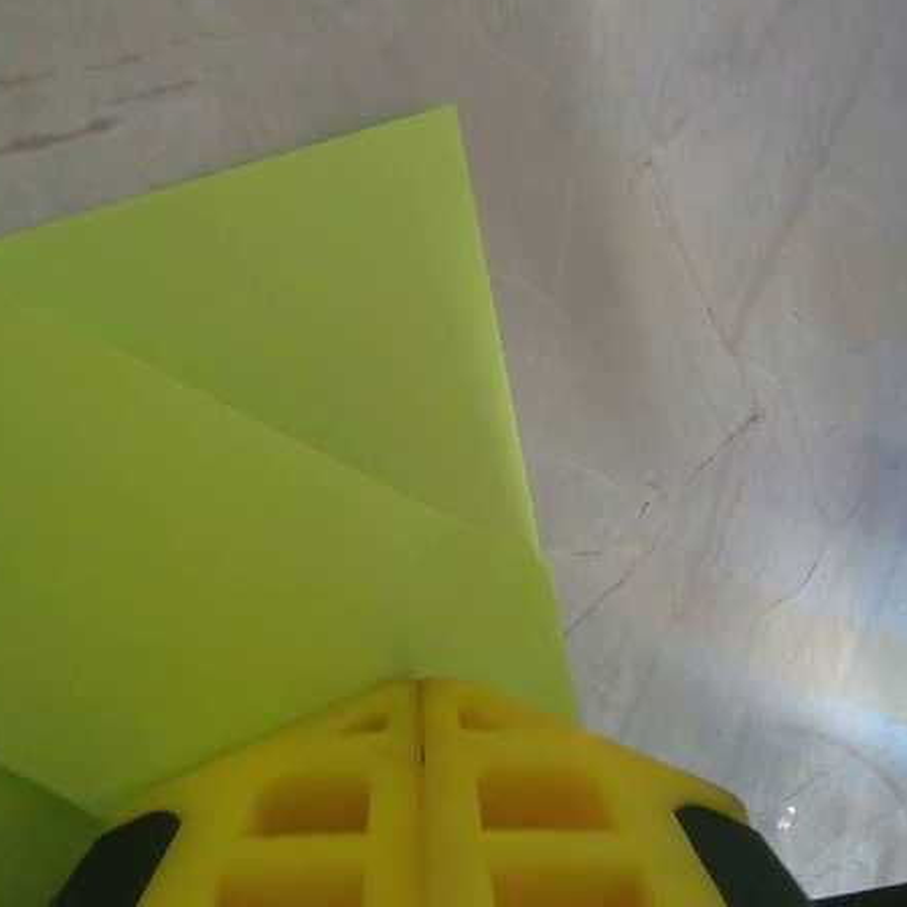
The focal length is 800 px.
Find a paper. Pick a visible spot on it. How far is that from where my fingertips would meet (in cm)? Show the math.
Where the fingertips would meet: at (420, 724), depth ≈ 9.3 cm
Paper: at (45, 547), depth ≈ 6.1 cm
Forward = object depth - fingertip depth = 6.1 - 9.3 = -3.2 cm
Right of the fingertips ≈ -2.9 cm
Down from the fingertips ≈ -2.6 cm
Total distance = √(forward² + right² + down²) = √((-3.2)² + (-2.9)² + (-2.6)²) = 5.0 cm
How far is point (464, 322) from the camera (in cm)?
9.0
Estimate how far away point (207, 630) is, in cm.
7.2
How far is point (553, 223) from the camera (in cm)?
9.9
